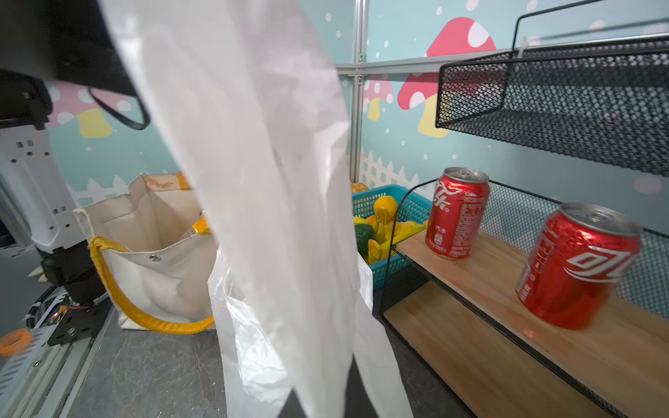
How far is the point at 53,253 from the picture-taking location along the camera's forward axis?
1.260ft

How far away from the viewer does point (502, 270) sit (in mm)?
323

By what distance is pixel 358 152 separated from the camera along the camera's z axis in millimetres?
942

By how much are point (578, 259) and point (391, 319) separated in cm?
29.6

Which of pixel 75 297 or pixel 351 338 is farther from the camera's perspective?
pixel 75 297

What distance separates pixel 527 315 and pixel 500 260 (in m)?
0.091

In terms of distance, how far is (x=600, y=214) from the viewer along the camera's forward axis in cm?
22.3

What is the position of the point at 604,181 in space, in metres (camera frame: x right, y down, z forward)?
(0.393, -0.024, 0.333)

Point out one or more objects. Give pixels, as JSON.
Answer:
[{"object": "wire-framed shelf", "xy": [507, 275]}]

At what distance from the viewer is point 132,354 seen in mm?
397

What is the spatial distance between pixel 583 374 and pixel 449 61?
19.63 inches

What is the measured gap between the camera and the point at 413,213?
2.188ft

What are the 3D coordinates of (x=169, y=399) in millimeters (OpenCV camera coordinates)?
(-233, 273, 341)

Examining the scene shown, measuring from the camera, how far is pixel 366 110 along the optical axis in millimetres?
852

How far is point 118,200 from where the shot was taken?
36.9cm

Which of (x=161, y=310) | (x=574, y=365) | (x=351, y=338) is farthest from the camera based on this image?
(x=161, y=310)

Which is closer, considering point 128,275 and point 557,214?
point 557,214

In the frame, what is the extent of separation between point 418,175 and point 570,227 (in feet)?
1.508
